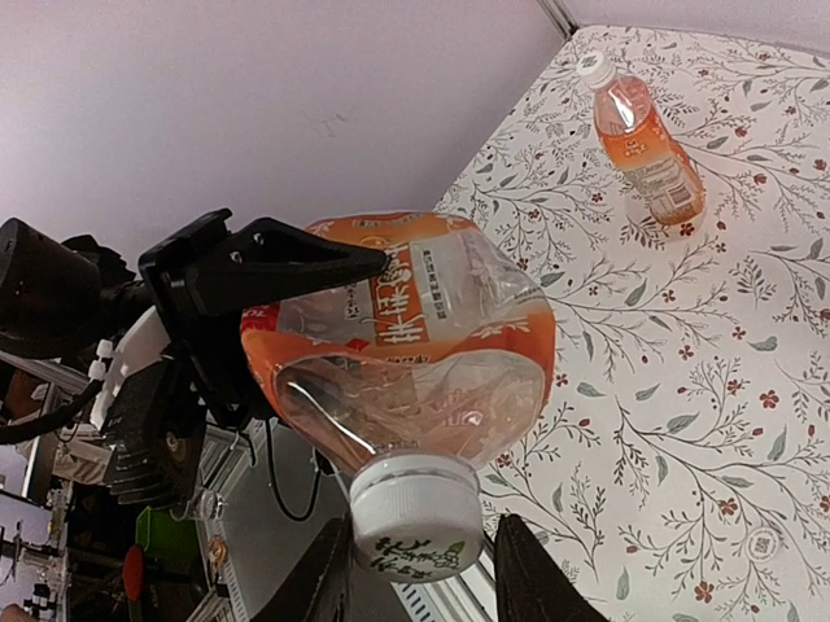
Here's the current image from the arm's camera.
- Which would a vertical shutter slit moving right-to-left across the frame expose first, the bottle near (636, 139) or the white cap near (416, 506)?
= the bottle
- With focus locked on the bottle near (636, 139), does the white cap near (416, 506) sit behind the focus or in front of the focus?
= in front of the focus
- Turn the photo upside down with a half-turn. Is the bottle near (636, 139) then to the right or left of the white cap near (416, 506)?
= left
